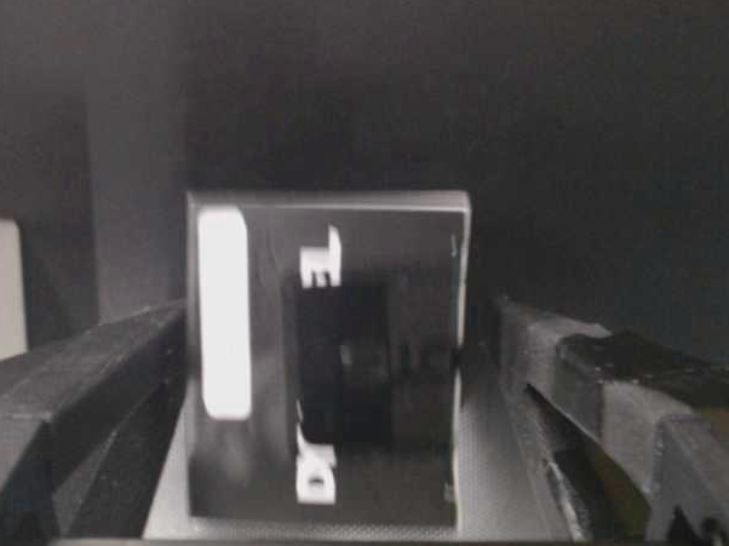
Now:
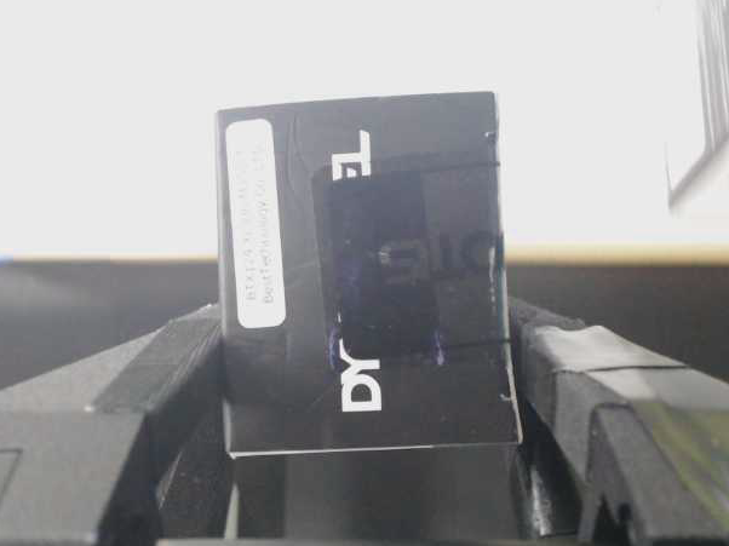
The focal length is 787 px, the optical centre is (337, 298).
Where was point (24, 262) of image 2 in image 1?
out of view
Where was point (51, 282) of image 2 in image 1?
out of view
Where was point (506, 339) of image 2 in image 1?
moved
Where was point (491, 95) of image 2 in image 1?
moved
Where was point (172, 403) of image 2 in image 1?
on the gripper
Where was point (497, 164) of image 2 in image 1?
moved
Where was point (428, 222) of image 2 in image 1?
moved
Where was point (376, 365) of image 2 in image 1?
moved
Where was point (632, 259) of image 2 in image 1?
out of view
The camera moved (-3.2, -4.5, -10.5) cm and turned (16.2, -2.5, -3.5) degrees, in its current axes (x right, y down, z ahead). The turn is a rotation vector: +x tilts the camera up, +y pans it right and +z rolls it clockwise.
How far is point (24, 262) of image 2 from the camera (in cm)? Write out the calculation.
Match in image 1: out of view, so can't triangulate
Depth ≈ 32.3 cm
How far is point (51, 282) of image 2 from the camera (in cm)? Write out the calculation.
Match in image 1: out of view, so can't triangulate
Depth ≈ 32.1 cm
